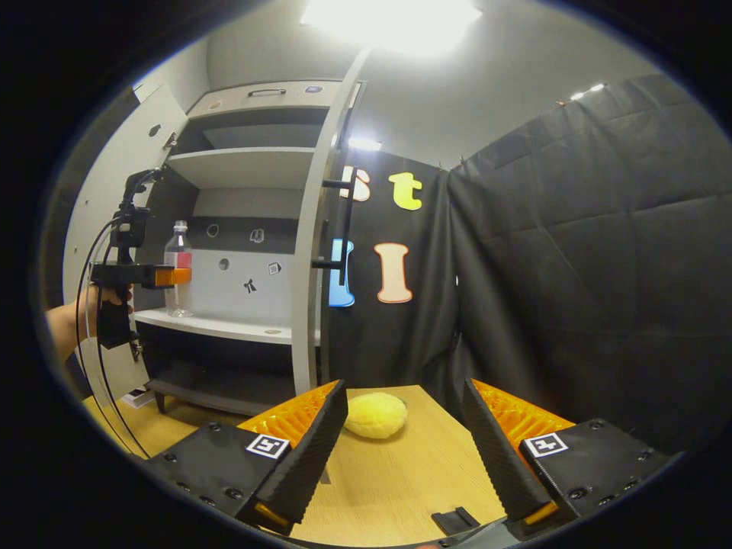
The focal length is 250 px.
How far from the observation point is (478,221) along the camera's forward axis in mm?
989

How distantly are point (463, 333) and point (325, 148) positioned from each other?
1053 mm

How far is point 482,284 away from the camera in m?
0.95

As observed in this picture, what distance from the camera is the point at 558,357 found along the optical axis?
1.838 ft

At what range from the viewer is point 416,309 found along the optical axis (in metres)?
1.08

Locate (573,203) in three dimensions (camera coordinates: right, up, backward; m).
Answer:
(0.646, 0.268, -0.536)

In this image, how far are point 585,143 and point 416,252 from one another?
3.014 feet

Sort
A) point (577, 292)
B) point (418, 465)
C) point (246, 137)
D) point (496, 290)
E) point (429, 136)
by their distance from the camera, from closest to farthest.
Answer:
point (418, 465) < point (577, 292) < point (246, 137) < point (496, 290) < point (429, 136)

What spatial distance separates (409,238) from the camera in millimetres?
1123

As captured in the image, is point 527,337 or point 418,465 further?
point 527,337

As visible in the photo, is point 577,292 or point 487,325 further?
point 487,325

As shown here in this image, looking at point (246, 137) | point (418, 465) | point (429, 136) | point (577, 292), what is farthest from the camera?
point (429, 136)

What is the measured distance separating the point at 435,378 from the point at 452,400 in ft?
0.51

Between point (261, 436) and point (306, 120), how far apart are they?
778 millimetres

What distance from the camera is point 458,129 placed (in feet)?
4.12

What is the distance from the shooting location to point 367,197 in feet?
3.60

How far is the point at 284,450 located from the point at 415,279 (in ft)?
3.50

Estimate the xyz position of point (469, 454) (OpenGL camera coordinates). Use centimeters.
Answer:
(23.3, -51.1, -40.8)

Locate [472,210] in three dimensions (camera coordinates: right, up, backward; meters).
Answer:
(0.489, 0.346, -1.031)

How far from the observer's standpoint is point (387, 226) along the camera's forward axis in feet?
3.61

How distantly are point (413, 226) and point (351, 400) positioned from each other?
0.90 meters

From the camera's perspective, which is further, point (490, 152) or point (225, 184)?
point (490, 152)

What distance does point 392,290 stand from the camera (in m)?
1.05
